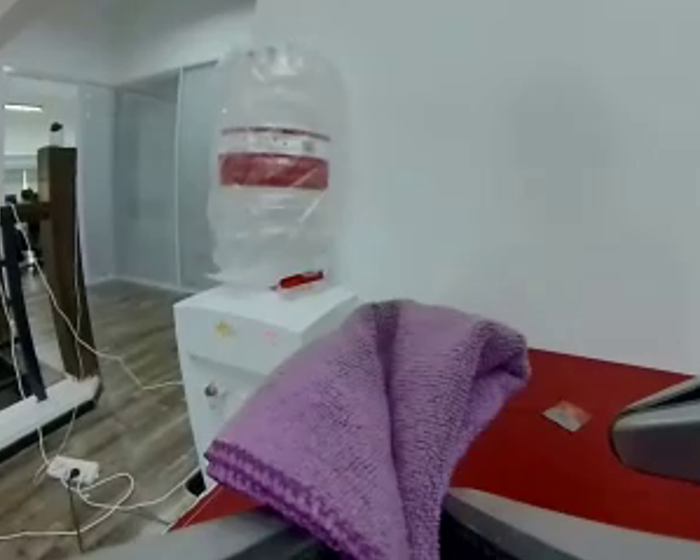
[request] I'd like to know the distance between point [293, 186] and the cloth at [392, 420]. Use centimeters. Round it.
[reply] ~57 centimeters
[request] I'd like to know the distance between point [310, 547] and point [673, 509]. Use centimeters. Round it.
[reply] ~49 centimeters
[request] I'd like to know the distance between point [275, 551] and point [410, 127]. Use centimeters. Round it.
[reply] ~83 centimeters
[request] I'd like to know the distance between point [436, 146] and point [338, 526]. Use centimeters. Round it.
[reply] ~80 centimeters
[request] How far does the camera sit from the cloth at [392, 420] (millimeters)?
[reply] ~95 millimeters
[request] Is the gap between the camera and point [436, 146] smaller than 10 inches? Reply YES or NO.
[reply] NO
